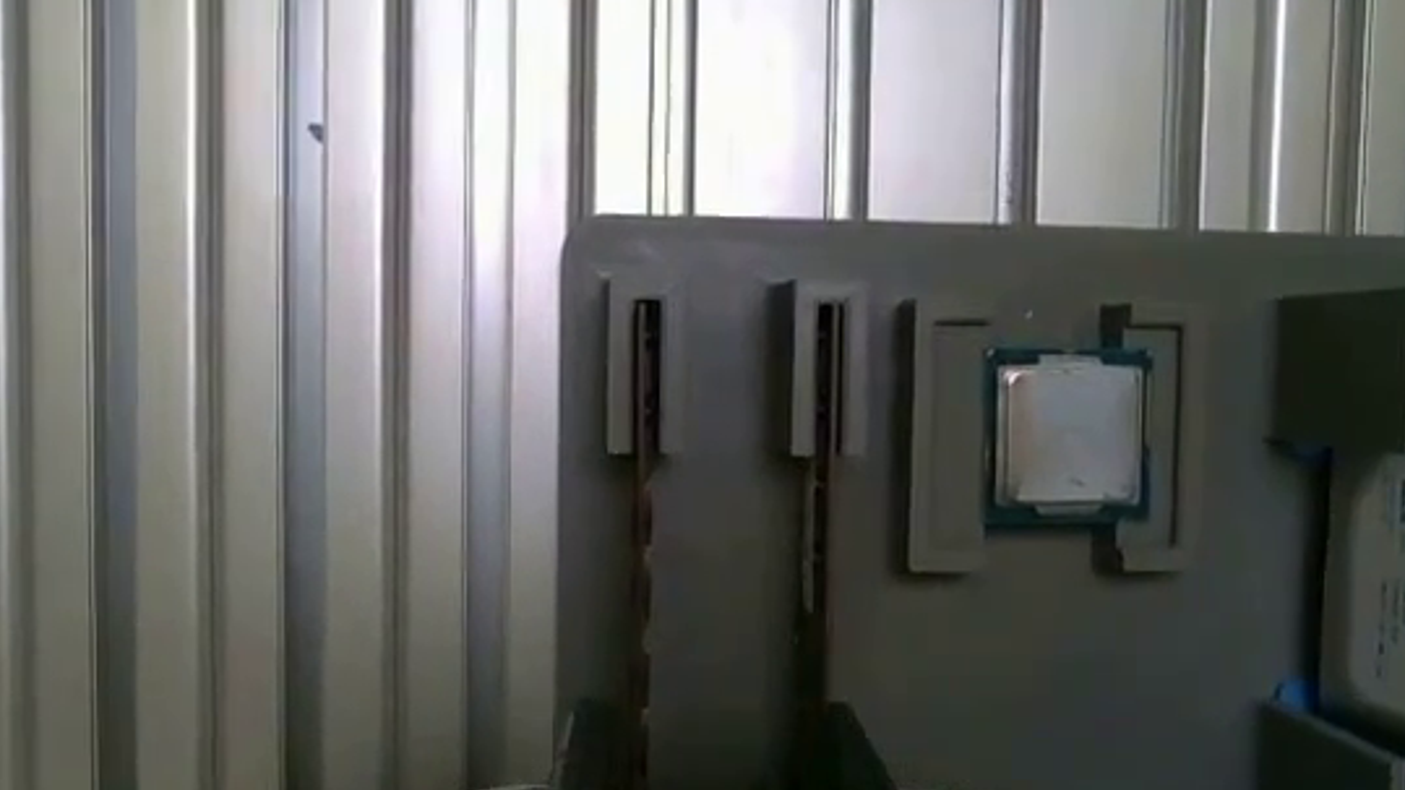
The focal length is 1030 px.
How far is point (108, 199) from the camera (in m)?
0.219
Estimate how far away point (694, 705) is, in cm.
22.4
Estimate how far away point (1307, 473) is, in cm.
23.1
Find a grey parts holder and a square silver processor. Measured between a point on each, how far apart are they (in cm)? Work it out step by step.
Grey parts holder: at (1049, 676), depth ≈ 23.0 cm
Square silver processor: at (1067, 410), depth ≈ 21.5 cm
Difference in the image plane ≈ 6.0 cm
Depth difference = 23.0 − 21.5 = 1.5 cm
Total distance = √(difference in the image plane² + depth difference²) = √(6.0² + 1.5²) = 6.2 cm
